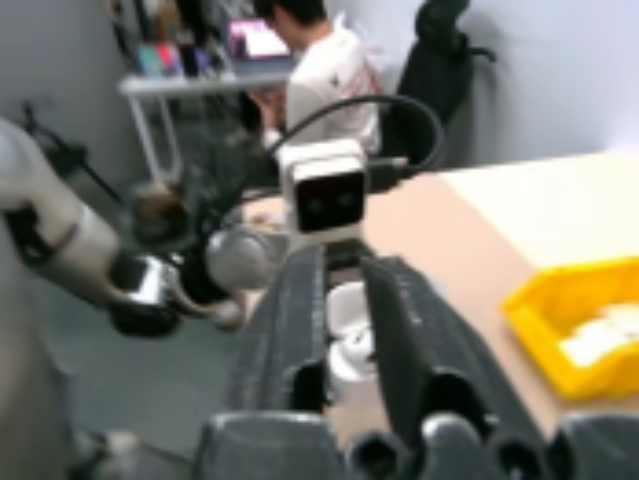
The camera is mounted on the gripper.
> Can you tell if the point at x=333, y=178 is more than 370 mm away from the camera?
no
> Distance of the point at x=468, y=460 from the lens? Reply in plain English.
Approximately 48 mm.
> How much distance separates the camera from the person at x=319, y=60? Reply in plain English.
Roughly 1024 mm.
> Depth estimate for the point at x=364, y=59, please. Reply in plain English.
The depth is 1138 mm.
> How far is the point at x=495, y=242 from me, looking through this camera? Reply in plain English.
590 mm, roughly.
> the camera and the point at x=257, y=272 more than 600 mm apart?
no
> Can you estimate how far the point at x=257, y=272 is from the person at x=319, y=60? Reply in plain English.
Roughly 850 mm.
